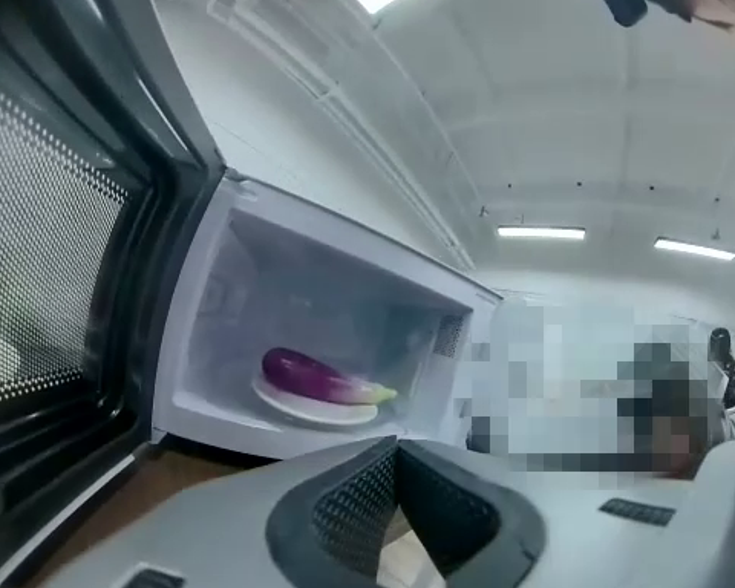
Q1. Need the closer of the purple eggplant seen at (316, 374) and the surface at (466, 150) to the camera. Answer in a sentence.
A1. Of the surface at (466, 150) and the purple eggplant seen at (316, 374), the one nearer the lens is the purple eggplant seen at (316, 374).

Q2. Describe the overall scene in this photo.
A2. A wide-angle wrist or gripper camera looks into an open microwave, where a purple vegetable lies on a white plate. The gripper's dark jaws are at the bottom of the view. Behind is a white room with ceiling lights, and part of the background is pixelated.

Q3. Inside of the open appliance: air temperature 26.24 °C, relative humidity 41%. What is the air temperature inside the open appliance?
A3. 26.24 °C

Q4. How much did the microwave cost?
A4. The photo gives no way to tell what it cost.

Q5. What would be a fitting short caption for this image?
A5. Gripper facing an eggplant in an open microwave

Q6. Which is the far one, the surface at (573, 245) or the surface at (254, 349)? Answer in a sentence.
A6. For the surface at (573, 245) versus the surface at (254, 349), the deeper object is the surface at (573, 245).

